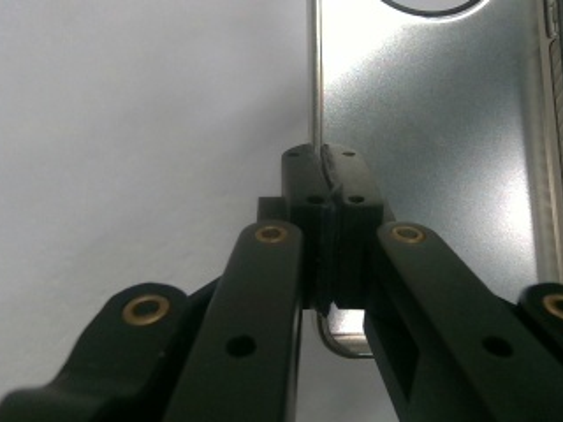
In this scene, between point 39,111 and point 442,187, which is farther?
point 39,111

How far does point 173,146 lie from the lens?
0.553 ft

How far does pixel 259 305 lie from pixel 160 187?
0.112 m

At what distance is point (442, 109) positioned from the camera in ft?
0.503

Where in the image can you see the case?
[437,150]

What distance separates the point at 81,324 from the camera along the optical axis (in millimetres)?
136

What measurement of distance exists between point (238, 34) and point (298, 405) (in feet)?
0.577

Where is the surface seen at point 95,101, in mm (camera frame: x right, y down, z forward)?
(-83, -49, 172)

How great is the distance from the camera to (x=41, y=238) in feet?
0.478

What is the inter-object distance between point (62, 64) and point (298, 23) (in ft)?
0.392

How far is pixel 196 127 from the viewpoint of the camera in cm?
17.4

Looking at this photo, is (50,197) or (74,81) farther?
(74,81)

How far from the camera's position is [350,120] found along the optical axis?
5.89 inches

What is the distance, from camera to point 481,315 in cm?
5.8

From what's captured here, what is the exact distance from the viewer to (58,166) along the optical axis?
158 millimetres

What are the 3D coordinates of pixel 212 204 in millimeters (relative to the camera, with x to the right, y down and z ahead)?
(-29, -3, 160)
